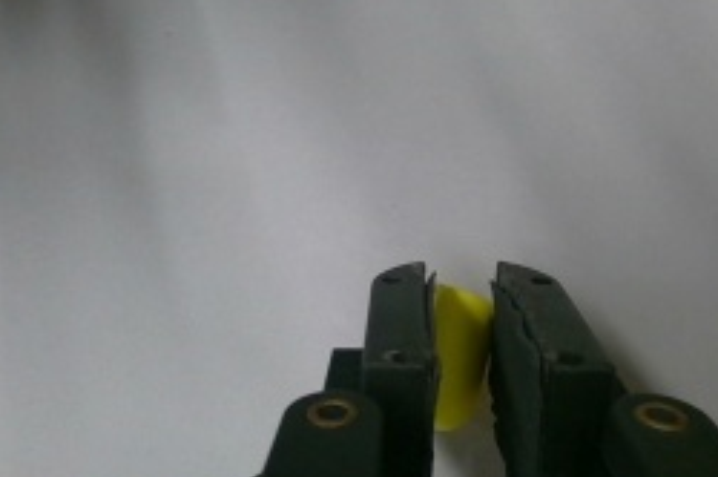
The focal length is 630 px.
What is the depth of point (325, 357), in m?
0.126
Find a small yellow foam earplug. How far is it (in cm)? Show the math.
Location: (460, 306)
Edge pixels: (463, 291), (463, 423)
Apparent size = 423 − 291 = 132 px
Real size ≈ 2.0 cm
Depth = focal length × real size ÷ apparent size = 630 × 2.0 ÷ 132 = 9.5 cm
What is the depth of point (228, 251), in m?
0.140
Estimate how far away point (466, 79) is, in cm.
14.5
